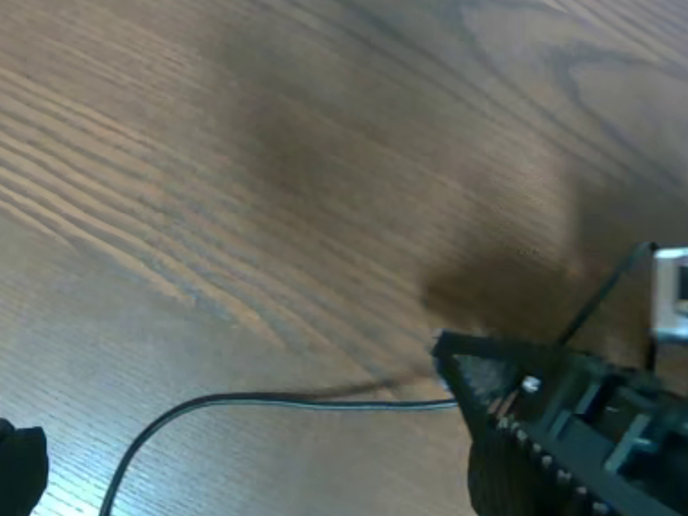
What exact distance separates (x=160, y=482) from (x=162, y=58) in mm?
254

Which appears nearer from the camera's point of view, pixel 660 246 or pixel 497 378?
pixel 497 378

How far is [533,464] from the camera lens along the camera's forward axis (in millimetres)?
89

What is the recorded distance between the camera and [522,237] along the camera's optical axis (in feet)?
1.28

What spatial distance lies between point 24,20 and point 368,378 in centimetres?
30.4

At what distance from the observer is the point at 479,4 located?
40.6 centimetres

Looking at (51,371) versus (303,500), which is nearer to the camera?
(51,371)

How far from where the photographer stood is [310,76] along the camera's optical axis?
0.37 m

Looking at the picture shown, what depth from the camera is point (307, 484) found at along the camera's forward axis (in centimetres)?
33.6

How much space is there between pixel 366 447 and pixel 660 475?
153mm

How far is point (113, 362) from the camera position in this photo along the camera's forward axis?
0.32 m

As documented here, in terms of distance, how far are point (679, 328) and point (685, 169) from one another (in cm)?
21.1

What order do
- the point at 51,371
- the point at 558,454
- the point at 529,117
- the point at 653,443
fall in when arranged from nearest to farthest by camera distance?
the point at 558,454, the point at 653,443, the point at 51,371, the point at 529,117

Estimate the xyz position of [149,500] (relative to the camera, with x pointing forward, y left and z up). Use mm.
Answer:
(314, 109, -136)

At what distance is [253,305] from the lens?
342 millimetres

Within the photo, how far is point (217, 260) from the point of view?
341 mm

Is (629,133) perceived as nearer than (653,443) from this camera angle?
No

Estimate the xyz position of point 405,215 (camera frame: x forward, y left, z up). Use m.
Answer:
(0.373, -0.037, 0.026)

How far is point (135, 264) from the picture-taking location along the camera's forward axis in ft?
1.08

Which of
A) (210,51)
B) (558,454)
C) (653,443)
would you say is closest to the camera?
(558,454)

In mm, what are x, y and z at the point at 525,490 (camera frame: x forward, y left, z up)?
(90, -26, -34)

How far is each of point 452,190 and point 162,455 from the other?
238mm

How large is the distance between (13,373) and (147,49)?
210mm
